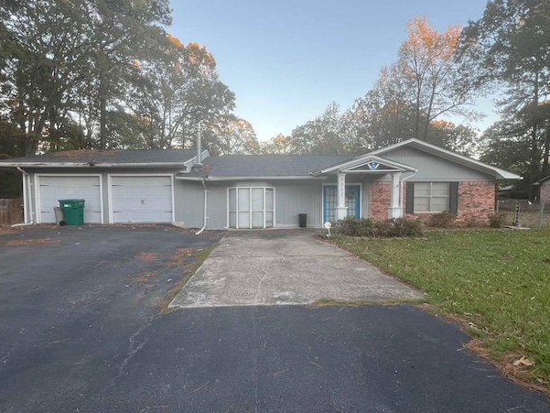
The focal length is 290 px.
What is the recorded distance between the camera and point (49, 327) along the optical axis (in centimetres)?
320

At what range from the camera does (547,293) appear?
4.06 m

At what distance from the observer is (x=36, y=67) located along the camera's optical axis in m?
16.2

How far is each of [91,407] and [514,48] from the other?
2644 centimetres

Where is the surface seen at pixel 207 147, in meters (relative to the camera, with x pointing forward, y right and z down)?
(26.93, -6.38, -5.49)

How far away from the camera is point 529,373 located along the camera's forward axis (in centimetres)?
228

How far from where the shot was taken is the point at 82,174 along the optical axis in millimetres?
12278

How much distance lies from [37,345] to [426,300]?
453 cm

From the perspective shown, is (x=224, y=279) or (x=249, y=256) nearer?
(x=224, y=279)

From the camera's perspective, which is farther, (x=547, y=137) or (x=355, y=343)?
(x=547, y=137)

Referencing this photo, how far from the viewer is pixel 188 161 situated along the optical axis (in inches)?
487

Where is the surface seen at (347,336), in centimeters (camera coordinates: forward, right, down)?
(293, 74, 134)

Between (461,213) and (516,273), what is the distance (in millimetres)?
8426

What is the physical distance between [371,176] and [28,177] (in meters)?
14.7

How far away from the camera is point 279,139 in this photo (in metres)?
42.9

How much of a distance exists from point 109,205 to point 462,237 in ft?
44.7

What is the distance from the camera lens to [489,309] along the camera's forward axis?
3.50 m

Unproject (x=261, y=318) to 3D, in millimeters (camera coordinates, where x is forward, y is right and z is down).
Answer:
(3357, -165, 1320)

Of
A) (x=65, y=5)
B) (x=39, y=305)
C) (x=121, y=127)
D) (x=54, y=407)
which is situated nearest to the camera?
(x=54, y=407)

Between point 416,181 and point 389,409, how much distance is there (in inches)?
479

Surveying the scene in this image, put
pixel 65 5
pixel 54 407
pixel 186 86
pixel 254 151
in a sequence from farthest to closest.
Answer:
pixel 254 151 > pixel 186 86 > pixel 65 5 > pixel 54 407

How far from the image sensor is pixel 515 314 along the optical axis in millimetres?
3324

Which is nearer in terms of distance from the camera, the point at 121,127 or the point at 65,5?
the point at 65,5
